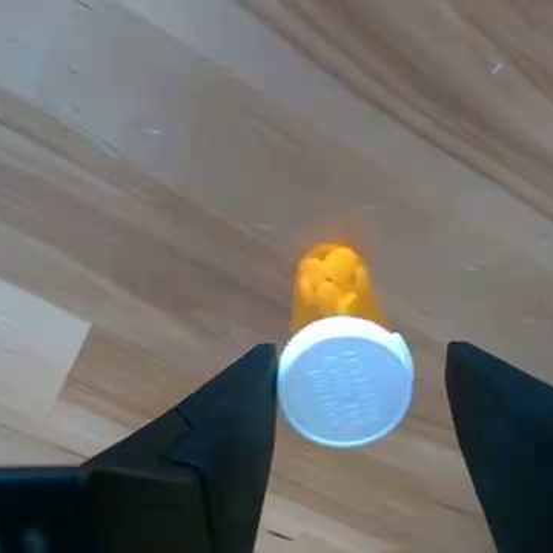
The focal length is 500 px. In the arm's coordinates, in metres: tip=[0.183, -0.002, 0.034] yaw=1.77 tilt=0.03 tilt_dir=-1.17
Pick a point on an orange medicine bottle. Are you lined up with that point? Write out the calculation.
Orange medicine bottle: at (341, 357)
Going straight down, the gripper lands at: (372, 362)
Error right in the picture ~ -0.007 m
Error up in the picture ~ 0.009 m
Picture right, in the arm's axes = (cos(yaw), sin(yaw)) = (cos(1.77), sin(1.77)) = (-0.198, 0.980)
Picture up, in the arm's axes = (-sin(yaw), cos(yaw)) = (-0.980, -0.198)
Move = error right * picture right + error up * picture up = -0.007 * (-0.198, 0.980) + 0.009 * (-0.980, -0.198) = (-0.007, -0.009) m
New position = tip + move = (0.183, -0.002) + (-0.007, -0.009) = (0.176, -0.011) m
Distance to move = sqrt((-0.007)**2 + (-0.009)**2) = 0.011 m
Lined up (within 0.02 m)? 0.011 < 0.02, so yes
